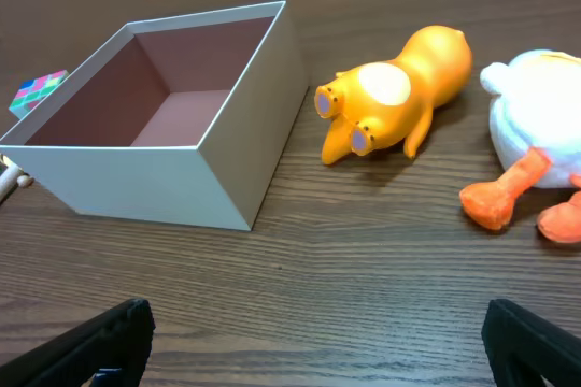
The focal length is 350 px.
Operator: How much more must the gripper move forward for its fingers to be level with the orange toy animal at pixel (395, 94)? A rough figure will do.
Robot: approx. 18 cm
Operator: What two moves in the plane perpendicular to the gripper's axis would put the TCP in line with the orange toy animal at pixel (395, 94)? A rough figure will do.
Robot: 6 cm right, 3 cm up
